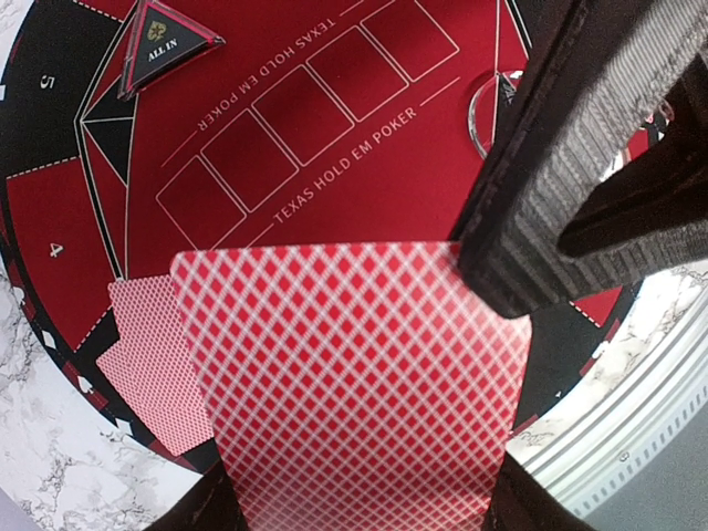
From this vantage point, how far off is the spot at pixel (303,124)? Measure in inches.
About 7.2 inches.

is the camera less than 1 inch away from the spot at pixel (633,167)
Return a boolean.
false

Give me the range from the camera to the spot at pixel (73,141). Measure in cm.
About 17.6 centimetres.

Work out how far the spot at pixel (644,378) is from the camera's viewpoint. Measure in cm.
Maybe 23.0 centimetres.

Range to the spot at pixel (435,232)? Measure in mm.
About 198 millimetres.

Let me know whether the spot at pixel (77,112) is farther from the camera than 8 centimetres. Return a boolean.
true

